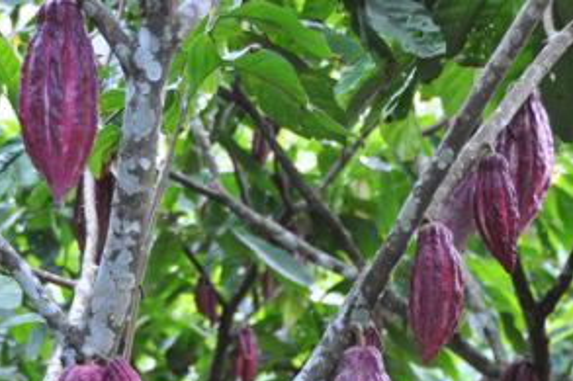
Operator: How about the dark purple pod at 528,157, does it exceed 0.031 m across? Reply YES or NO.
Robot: YES
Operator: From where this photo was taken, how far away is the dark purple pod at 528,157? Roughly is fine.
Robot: 1.7 m
